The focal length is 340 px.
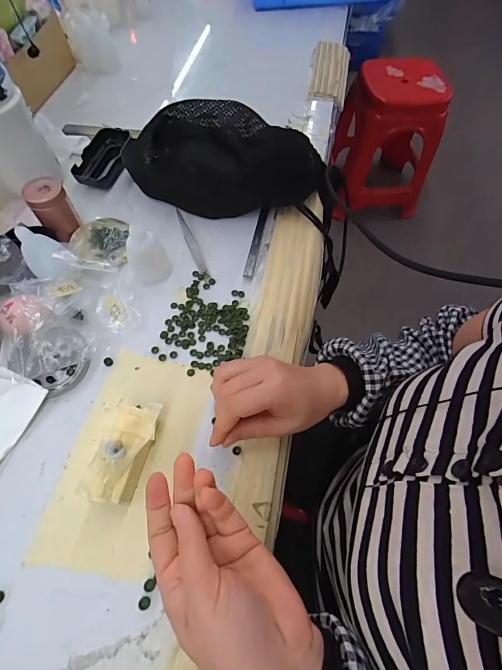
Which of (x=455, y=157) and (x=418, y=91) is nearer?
(x=418, y=91)

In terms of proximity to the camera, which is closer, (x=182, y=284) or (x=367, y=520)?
(x=367, y=520)

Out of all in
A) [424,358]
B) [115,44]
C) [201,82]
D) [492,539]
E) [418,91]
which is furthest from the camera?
[418,91]

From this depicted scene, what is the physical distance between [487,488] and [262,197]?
14.48 inches

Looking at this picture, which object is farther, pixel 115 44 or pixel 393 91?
pixel 393 91

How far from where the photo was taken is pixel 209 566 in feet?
0.667

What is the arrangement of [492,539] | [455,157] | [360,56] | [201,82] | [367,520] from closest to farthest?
1. [492,539]
2. [367,520]
3. [201,82]
4. [455,157]
5. [360,56]

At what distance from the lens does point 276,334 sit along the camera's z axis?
0.378 metres

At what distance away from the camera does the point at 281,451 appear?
0.328 m

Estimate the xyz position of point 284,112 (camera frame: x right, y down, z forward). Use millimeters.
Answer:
(110, -729, 1113)

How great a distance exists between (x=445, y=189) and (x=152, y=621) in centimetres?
208.2

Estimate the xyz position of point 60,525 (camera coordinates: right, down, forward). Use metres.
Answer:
(-0.165, 0.165, 0.296)

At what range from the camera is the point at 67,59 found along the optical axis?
24.05 inches

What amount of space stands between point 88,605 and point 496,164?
89.61 inches

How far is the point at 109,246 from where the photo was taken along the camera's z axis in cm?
42.3

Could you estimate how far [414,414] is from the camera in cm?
25.9

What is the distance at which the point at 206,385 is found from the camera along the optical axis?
1.169 feet

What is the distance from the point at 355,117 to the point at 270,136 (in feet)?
4.372

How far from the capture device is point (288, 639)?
0.190m

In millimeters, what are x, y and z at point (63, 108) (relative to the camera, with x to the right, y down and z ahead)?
(-321, -387, 582)

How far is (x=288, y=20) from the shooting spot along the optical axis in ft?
2.638

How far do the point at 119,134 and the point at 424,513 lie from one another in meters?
0.593

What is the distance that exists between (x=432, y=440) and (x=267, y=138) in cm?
34.3
